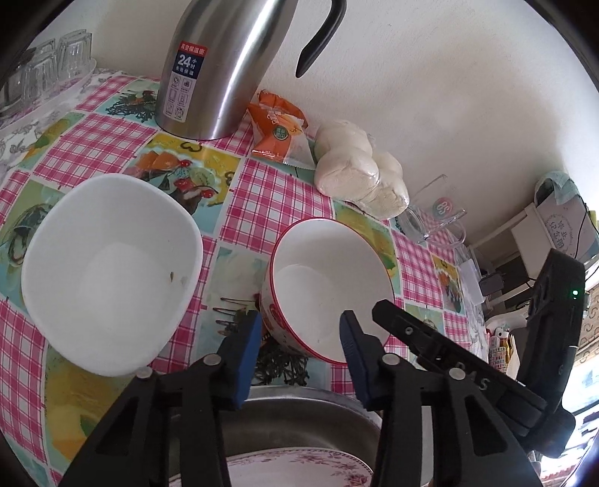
**Pick the farther one: the red-rimmed bowl at (330, 289) or the spot at (383, 203).**
The spot at (383, 203).

**From this vantage point, how far off is the spot at (319, 139)? No need to be exact.**
29 cm.

**I'd like the distance from the camera to the spot at (330, 304). No need to be exact.**
23 cm.

**Please tell me the depth of the spot at (233, 150) as seen from the camera. No need to be exact.**
26 cm.

**Using depth, how far is the spot at (338, 442) from the red-rimmed bowl at (330, 289)? No need to be exact.**
15 cm.

**what is distance of the spot at (219, 232) to the camera
No need to be exact.**
20 cm.

**Would you say the spot at (231, 277) is behind the spot at (338, 442), depth-wise, from the camera's view? Yes or no?**
Yes.

**What is the true 3D distance from the spot at (330, 304) to the spot at (233, 150)? No need to be exact.**
21 cm.

